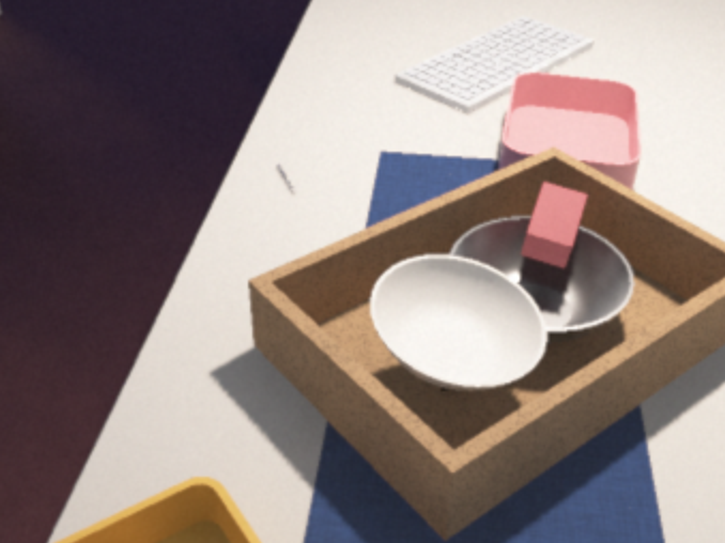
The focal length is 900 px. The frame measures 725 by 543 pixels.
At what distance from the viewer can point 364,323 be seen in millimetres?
837

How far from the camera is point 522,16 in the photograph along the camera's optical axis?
1398 millimetres

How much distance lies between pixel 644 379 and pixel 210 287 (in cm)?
41.4

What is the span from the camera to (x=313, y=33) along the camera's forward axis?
53.86 inches

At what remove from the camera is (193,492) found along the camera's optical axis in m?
0.65

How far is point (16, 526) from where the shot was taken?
158.9cm

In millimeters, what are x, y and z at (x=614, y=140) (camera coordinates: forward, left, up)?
(1112, -315, 164)

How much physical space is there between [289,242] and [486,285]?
0.832ft

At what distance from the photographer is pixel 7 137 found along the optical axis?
8.651ft

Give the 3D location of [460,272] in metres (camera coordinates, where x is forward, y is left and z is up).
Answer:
(0.776, -0.085, -0.001)

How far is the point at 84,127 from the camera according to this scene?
105.97 inches

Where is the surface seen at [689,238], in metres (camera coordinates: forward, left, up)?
(0.836, -0.307, 0.031)

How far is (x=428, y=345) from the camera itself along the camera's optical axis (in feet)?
2.44

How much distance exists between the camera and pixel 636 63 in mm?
1301
